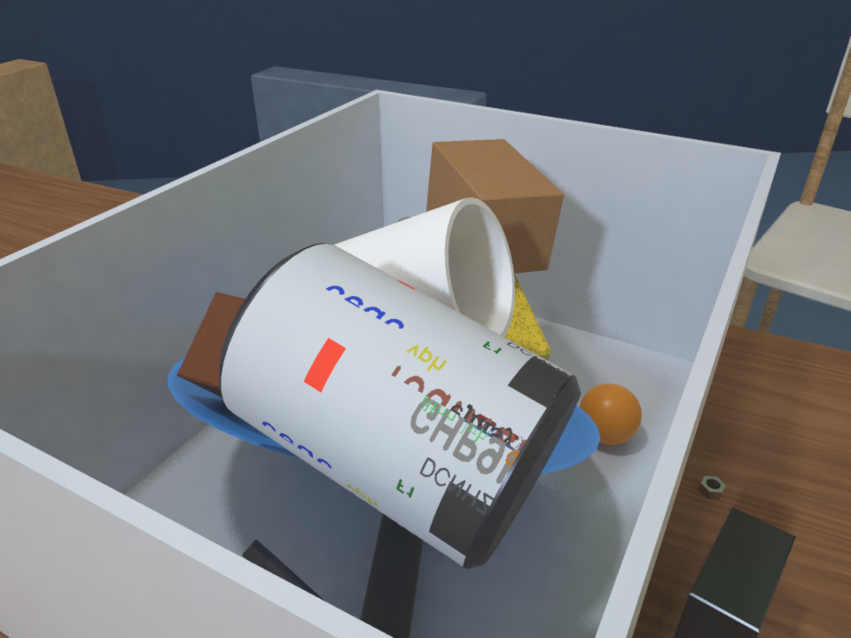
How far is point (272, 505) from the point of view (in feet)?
1.325

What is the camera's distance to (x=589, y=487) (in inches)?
16.36

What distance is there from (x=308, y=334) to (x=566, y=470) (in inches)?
10.26

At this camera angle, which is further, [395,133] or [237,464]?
[395,133]

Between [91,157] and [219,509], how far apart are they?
286.0cm

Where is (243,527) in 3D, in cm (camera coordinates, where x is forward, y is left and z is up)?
(39.0, 10.5, -12.0)

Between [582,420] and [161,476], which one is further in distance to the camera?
[161,476]

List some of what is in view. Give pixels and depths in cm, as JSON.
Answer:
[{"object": "ball", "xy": [612, 412], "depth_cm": 42.3}, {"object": "nut", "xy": [714, 484], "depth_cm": 41.8}]

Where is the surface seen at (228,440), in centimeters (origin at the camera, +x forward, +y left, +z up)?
(44.9, 13.1, -8.1)

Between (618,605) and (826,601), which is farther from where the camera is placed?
(826,601)

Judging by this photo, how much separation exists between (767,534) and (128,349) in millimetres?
347

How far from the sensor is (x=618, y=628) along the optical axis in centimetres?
16.0

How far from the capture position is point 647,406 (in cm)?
47.8

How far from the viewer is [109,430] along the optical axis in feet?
1.270

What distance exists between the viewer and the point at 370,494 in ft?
0.719

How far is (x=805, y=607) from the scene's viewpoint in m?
0.352

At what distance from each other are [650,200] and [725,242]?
58mm

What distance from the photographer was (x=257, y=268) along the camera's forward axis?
0.465m
